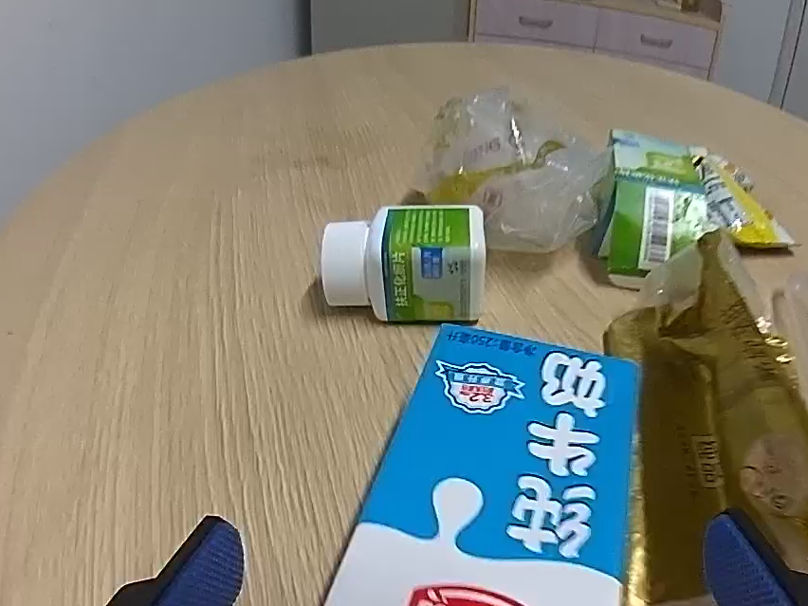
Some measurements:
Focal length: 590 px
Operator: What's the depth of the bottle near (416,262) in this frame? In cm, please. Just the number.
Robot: 22
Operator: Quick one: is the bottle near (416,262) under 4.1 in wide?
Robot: yes
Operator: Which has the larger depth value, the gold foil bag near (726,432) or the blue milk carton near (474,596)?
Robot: gold foil bag
